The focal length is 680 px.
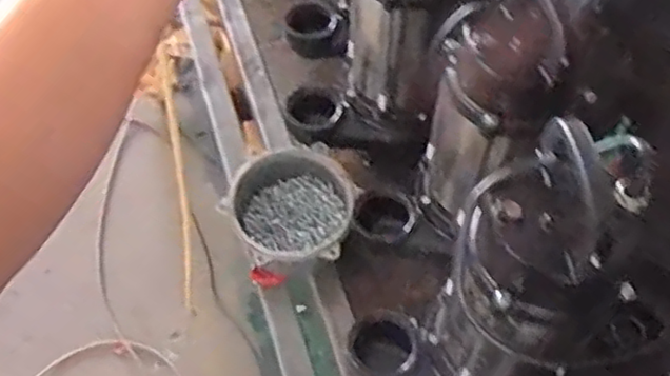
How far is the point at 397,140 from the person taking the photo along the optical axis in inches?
34.66

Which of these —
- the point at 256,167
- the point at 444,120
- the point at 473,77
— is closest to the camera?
the point at 473,77

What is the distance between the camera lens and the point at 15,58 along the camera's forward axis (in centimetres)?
36.5

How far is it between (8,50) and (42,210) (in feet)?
0.313

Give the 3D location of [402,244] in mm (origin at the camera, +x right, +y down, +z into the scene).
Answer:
(79, 66, 793)

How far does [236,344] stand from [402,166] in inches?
37.08

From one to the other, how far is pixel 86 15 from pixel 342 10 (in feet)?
1.968

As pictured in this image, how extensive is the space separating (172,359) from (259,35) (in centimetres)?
95.2

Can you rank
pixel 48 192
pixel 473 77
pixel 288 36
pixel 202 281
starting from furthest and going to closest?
1. pixel 202 281
2. pixel 288 36
3. pixel 473 77
4. pixel 48 192

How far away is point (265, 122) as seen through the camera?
0.975 meters

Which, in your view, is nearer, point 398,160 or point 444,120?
point 444,120

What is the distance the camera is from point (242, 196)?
844mm

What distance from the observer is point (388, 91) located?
2.783 feet

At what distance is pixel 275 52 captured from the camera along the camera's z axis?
1.026m

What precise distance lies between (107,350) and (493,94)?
135.8 centimetres

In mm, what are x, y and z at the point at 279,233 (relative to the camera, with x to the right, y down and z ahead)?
(-69, 57, 859)

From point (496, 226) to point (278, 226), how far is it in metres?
0.419

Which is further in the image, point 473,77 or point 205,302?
point 205,302

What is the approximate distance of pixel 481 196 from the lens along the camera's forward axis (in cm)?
51.3

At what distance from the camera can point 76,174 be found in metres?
0.413

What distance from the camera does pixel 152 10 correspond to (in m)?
0.396

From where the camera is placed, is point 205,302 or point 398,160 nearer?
point 398,160

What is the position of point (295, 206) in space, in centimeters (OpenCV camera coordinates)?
(-5.0, 2.5, 87.4)
